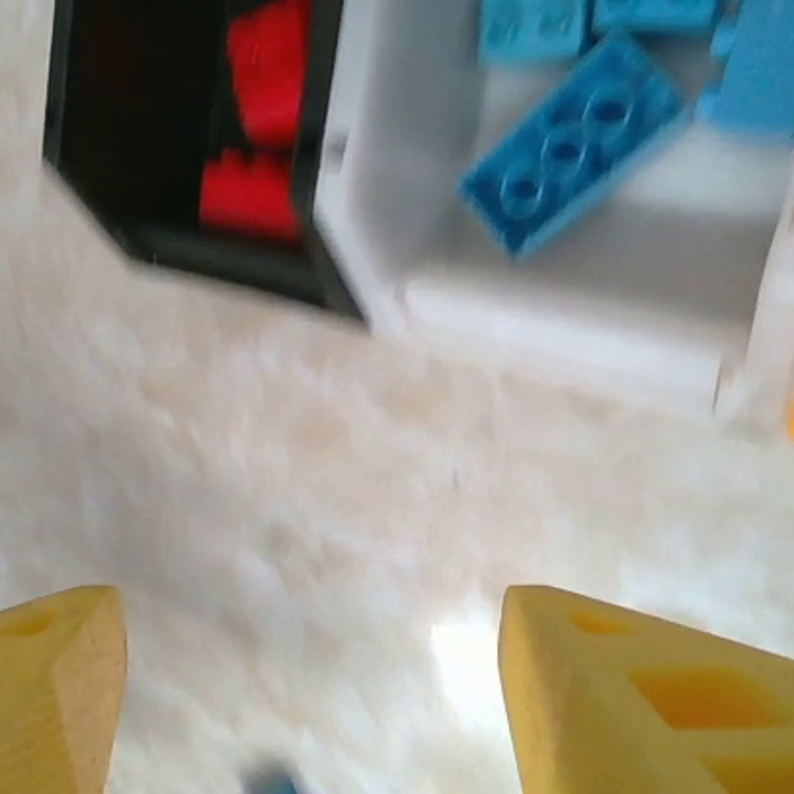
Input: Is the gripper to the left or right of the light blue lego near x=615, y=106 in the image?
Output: left
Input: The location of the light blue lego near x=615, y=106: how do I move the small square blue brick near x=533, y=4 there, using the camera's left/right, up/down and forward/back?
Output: right: 21 millimetres, down: 33 millimetres, back: 8 millimetres
